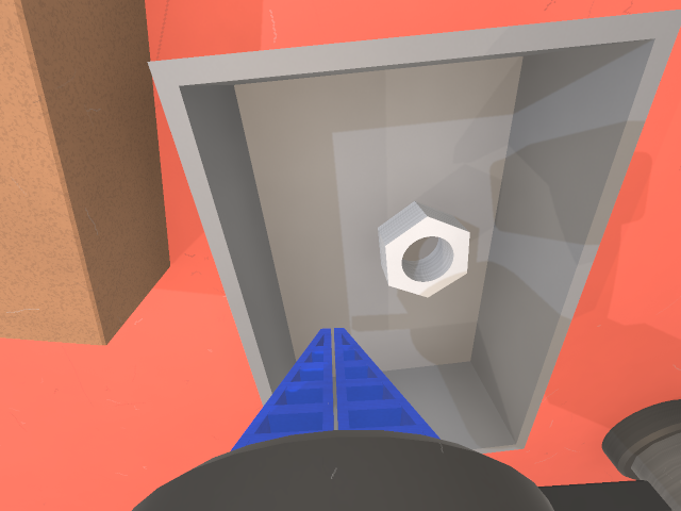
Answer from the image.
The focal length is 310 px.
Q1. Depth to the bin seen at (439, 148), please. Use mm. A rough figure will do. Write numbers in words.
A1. one hundred thirty-nine millimetres

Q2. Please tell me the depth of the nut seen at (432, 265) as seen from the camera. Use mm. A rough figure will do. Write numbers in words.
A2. one hundred fifty-nine millimetres

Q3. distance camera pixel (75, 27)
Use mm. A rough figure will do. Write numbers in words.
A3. eighty millimetres

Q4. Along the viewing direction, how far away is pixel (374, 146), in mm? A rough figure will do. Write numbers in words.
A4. one hundred thirty-seven millimetres

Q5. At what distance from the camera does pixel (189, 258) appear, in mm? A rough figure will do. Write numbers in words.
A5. one hundred sixty-two millimetres

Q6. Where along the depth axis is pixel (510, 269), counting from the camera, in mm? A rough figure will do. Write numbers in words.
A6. one hundred fifty millimetres

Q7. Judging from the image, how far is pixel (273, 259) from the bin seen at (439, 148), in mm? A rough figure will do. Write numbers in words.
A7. ninety-seven millimetres

